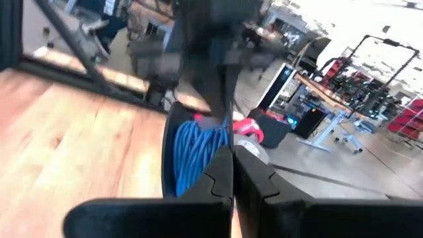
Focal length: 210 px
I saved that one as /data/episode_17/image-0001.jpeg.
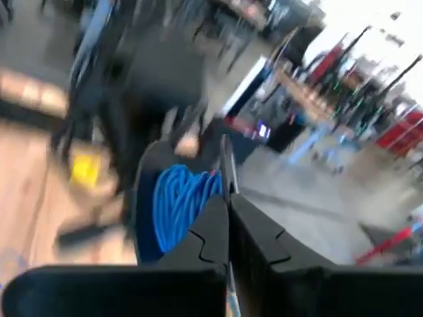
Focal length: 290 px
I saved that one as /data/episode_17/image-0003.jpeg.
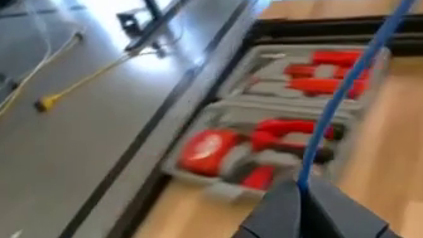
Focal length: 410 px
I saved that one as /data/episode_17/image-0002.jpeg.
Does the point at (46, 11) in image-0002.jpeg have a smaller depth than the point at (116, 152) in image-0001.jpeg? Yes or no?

No

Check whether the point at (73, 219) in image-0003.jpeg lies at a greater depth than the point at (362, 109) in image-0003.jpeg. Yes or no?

No

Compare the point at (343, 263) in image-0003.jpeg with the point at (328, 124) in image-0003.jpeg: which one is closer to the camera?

The point at (343, 263) in image-0003.jpeg

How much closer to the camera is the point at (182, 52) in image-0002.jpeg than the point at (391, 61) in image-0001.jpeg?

635 mm

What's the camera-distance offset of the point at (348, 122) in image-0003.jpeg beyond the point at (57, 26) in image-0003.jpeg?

937 mm

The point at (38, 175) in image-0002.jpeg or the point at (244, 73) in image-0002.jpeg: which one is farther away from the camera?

The point at (38, 175) in image-0002.jpeg

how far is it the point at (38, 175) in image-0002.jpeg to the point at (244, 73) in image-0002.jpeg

1830 mm

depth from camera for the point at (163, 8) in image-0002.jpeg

3133 mm

